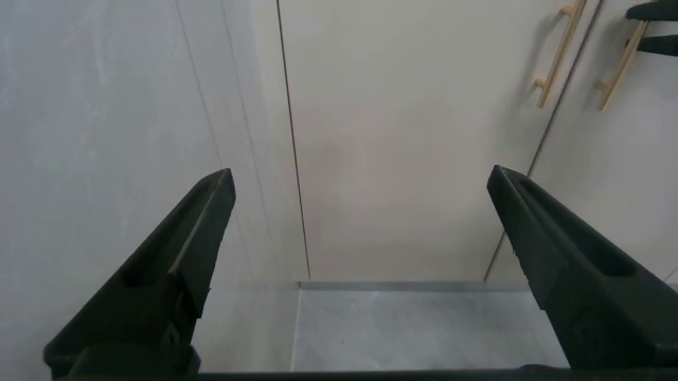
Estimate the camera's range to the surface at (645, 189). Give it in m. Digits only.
0.575
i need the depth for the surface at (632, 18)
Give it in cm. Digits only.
39.5
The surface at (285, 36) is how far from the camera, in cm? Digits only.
41.6
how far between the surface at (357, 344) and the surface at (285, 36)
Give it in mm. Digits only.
633
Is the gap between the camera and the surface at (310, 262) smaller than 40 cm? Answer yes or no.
no
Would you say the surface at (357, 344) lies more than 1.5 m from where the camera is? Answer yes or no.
no
